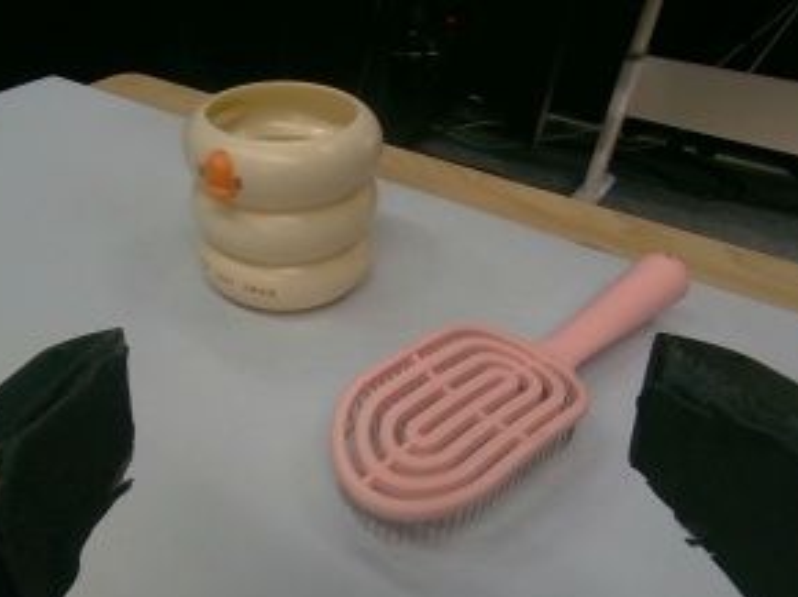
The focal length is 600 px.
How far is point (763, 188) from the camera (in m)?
1.74
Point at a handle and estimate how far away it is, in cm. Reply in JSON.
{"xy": [650, 284], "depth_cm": 30.6}
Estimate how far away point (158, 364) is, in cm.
30.7
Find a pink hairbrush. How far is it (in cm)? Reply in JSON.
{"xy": [469, 405], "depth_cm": 24.4}
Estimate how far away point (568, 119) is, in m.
1.90
